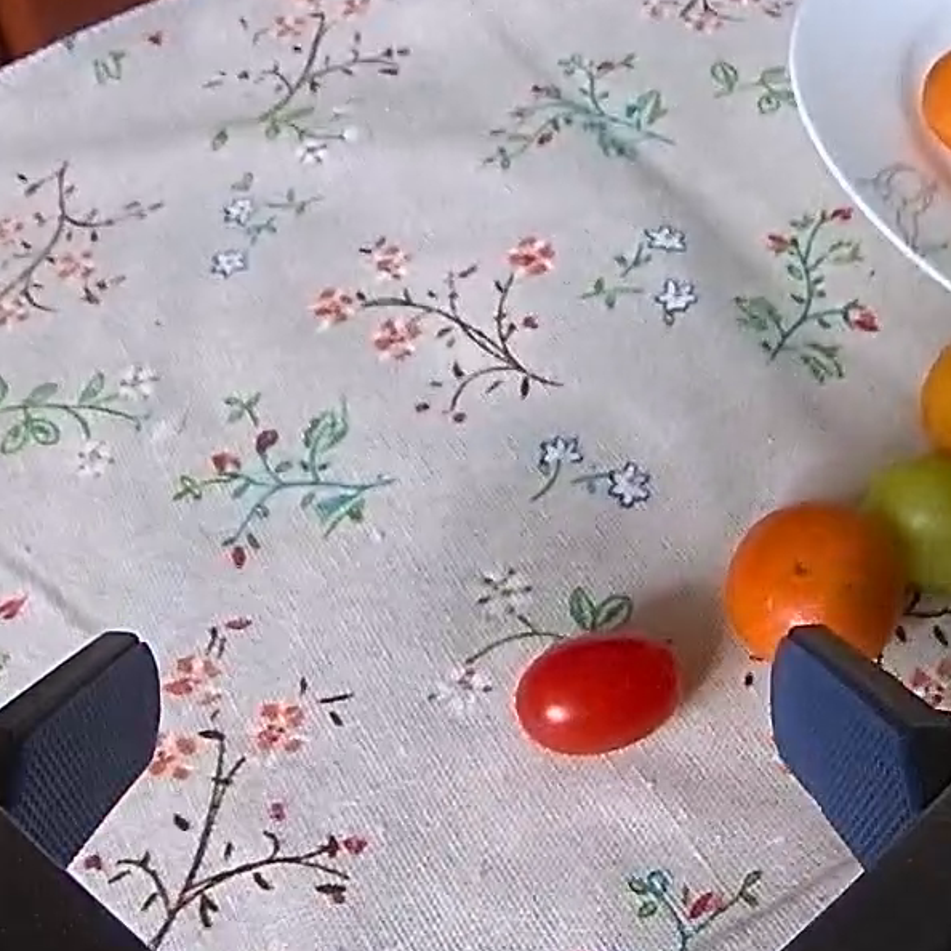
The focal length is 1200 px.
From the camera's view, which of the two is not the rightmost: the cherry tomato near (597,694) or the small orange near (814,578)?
the cherry tomato
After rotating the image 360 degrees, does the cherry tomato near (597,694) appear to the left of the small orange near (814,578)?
yes
